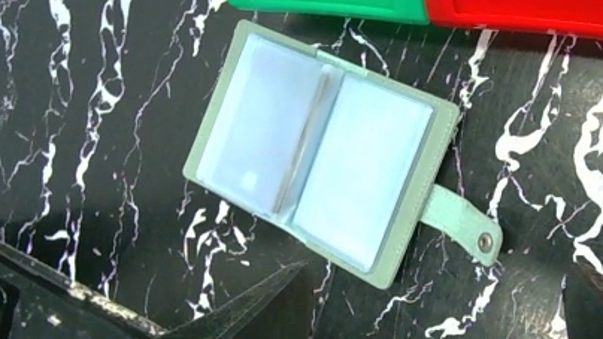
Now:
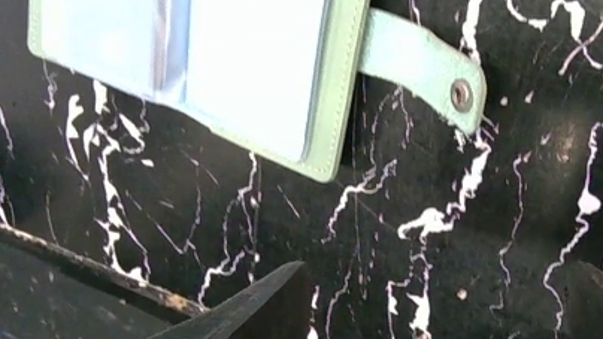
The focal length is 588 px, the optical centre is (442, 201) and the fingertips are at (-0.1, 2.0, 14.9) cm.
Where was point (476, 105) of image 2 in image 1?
[494, 249]
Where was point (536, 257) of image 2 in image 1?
out of view
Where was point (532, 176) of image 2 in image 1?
[523, 302]
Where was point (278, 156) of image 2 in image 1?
[352, 266]
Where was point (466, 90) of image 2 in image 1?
[489, 239]
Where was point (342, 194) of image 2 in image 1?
[389, 301]
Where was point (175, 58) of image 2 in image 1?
[292, 195]
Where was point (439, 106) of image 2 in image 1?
[469, 248]
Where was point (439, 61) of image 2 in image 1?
[473, 220]
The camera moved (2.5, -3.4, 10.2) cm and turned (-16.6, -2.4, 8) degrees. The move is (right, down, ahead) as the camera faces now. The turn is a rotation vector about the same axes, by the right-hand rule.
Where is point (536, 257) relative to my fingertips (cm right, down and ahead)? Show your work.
In image 1: out of view, so can't triangulate
Depth by eye ≈ 20.4 cm
Right of the camera = (x − centre x) × depth ÷ focal length = (536 − 442) × 20.4 ÷ 588 = 3.3 cm
Down from the camera = (y − centre y) × depth ÷ focal length = (257 − 201) × 20.4 ÷ 588 = 1.9 cm
From the fingertips = (right, down, depth) − fingertips = (3.3, 1.9, 20.4) − (-0.1, 2.0, 14.9) = (3.4, -0.1, 5.5) cm
Between the fingers? no
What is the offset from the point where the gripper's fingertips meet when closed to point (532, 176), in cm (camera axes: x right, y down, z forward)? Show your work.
In image 1: (523, 302)
Lens distortion: small
Corrected for the turn = (523, 302) rotated by (16.6, 2.4, -8) degrees = (549, 117)
Shift in y = 117 − 176 = -59 px
Pixels from centre = 117 − 201 = -84 px
Depth = (focal length × move down − pixels from centre × move ahead) ÷ shift = (588 × (-3.4) − (-84) × 10.2) ÷ (-59) = (-1999.2 − (-856.8)) ÷ (-59) = -1142.4 ÷ (-59) = 19.4 cm
Right of the camera = (x − centre x) × depth ÷ focal length = (532 − 442) × 19.4 ÷ 588 = 3.0 cm
Down from the camera = (y − centre y) × depth ÷ focal length = (176 − 201) × 19.4 ÷ 588 = -0.8 cm
From the fingertips = (right, down, depth) − fingertips = (3.0, -0.8, 19.4) − (-0.1, 2.0, 14.9) = (3.1, -2.8, 4.5) cm
Between the fingers? no
